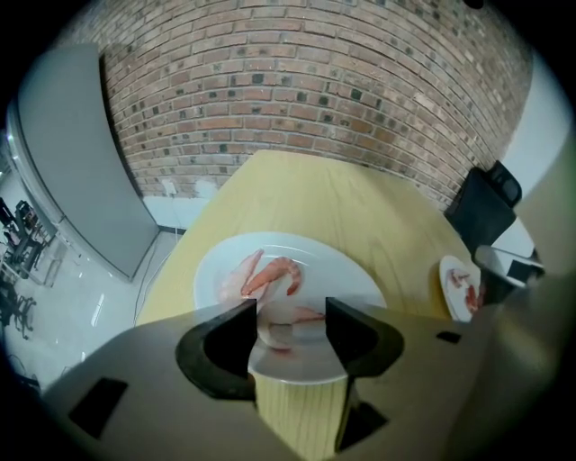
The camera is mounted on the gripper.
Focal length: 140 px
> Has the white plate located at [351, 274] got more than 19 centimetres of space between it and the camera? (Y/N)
N
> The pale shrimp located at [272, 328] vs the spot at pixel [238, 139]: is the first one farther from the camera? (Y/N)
N
